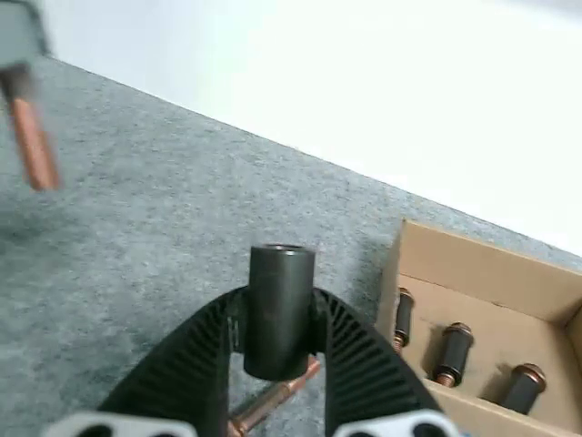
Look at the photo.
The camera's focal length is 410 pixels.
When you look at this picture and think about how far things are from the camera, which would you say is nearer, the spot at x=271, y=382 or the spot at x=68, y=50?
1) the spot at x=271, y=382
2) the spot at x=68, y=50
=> 1) the spot at x=271, y=382
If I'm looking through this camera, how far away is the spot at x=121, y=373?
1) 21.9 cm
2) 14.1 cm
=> 1) 21.9 cm
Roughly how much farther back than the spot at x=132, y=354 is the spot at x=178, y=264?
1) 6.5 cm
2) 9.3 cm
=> 1) 6.5 cm
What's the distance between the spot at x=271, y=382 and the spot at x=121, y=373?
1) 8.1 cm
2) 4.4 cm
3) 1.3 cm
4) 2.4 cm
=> 1) 8.1 cm
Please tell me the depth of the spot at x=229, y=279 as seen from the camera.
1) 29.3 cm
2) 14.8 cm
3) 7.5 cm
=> 1) 29.3 cm
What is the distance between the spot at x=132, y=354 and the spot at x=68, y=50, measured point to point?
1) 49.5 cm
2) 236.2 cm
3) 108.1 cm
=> 1) 49.5 cm
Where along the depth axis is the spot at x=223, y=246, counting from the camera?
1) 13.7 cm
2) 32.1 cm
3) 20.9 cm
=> 2) 32.1 cm
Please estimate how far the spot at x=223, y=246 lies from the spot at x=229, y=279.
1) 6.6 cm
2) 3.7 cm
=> 2) 3.7 cm
